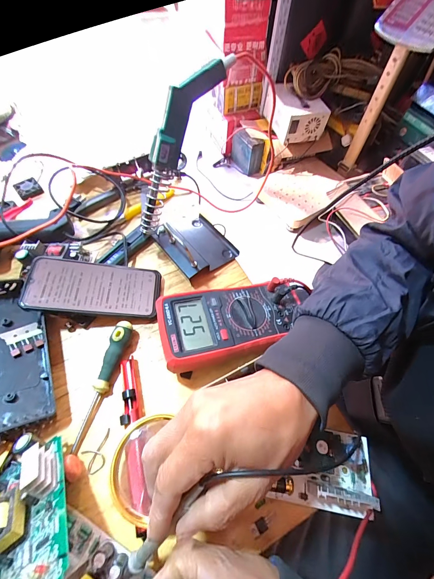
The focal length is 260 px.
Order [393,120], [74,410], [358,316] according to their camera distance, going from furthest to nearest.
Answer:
[393,120] → [74,410] → [358,316]

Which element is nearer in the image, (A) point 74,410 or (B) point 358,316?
(B) point 358,316

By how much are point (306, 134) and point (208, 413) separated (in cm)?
138.3

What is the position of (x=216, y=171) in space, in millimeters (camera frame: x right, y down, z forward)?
(-5, -620, 1389)

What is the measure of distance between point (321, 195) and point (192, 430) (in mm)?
1271

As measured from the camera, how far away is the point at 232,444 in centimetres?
16.8

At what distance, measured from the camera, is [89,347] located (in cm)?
34.1

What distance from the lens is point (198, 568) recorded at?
186 mm

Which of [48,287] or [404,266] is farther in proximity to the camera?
[48,287]

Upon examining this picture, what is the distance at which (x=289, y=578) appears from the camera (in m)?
0.19

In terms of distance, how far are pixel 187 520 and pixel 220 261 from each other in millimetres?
309

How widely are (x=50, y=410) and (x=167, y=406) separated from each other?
0.13 m

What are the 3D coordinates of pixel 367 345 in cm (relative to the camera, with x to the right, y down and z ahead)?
(12.7, 4.7, 22.2)

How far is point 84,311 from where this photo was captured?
0.33 m

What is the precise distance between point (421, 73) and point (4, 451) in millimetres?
1988

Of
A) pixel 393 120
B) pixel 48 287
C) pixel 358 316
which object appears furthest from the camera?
pixel 393 120

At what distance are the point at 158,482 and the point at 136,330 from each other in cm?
20.5

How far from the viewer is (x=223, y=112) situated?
1308 millimetres

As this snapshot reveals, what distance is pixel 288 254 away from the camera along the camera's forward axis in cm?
129.0

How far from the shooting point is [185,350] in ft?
0.95

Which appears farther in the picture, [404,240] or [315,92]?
[315,92]

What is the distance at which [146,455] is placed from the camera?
0.632 feet

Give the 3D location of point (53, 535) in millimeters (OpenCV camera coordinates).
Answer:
(-123, 184, 198)
